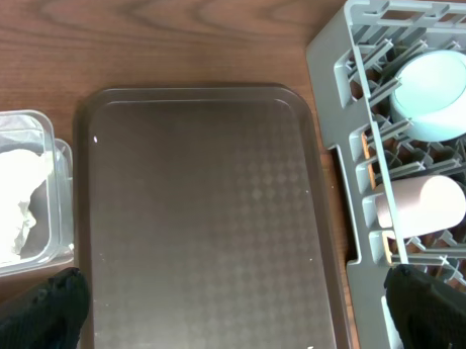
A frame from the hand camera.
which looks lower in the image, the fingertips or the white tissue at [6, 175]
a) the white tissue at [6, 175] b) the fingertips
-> b
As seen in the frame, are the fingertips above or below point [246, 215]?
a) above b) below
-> b
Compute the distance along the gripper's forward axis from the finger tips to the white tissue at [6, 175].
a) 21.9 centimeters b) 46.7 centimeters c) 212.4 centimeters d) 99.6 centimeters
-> a
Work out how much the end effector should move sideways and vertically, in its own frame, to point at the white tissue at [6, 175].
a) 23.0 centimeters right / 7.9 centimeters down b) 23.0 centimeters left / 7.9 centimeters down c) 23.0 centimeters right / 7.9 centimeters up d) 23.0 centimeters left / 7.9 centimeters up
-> b
